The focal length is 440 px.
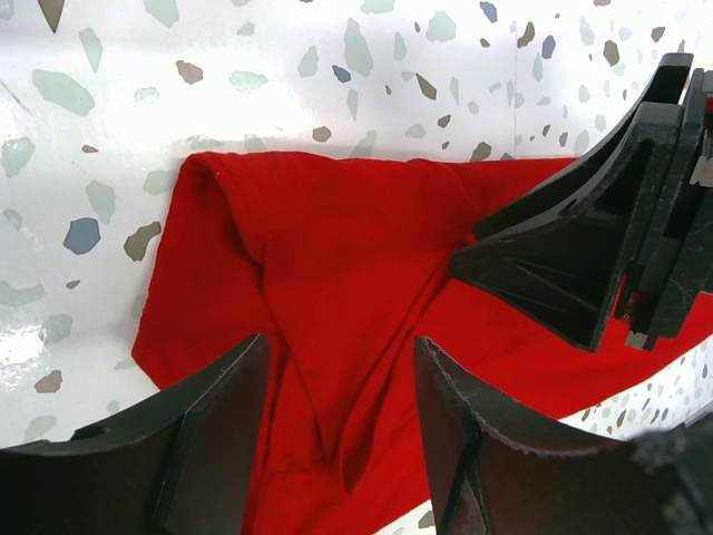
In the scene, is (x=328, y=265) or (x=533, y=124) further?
(x=533, y=124)

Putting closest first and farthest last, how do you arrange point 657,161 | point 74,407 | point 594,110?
1. point 657,161
2. point 74,407
3. point 594,110

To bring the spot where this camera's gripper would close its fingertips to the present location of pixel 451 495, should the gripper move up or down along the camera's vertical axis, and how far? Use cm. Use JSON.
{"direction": "down", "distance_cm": 2.2}

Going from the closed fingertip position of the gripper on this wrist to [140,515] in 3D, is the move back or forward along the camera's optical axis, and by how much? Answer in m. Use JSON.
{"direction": "back", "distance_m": 0.087}

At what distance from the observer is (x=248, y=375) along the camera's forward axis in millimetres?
119

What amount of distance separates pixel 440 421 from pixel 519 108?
24.6 centimetres

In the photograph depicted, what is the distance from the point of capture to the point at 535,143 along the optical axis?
0.298 metres

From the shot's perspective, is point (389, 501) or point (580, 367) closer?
point (389, 501)

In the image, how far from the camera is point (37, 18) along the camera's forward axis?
156 mm

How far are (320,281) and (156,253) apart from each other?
0.255 feet

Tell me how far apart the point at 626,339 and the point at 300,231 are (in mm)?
149

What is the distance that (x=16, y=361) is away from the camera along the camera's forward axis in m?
0.174

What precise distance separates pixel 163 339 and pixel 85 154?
82mm

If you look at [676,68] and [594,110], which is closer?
[676,68]

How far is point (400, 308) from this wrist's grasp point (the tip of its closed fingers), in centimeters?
11.0

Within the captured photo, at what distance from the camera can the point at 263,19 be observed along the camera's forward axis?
194 mm

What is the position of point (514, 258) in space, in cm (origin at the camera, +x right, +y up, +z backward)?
(7.0, 0.6, -20.3)

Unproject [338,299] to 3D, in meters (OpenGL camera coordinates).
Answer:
(-0.014, -0.015, -0.233)

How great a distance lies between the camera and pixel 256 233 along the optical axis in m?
0.185

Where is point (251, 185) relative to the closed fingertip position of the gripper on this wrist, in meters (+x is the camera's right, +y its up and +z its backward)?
(-0.039, 0.060, -0.032)

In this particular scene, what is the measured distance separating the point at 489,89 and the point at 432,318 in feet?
0.478

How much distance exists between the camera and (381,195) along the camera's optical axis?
0.220 m

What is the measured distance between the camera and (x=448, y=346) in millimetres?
279

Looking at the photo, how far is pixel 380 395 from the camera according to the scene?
0.834 ft

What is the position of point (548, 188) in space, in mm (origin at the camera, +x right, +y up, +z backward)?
(91, 40, -212)

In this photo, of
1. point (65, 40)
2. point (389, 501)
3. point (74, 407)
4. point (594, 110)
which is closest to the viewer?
point (65, 40)

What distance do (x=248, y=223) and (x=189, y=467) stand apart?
117mm
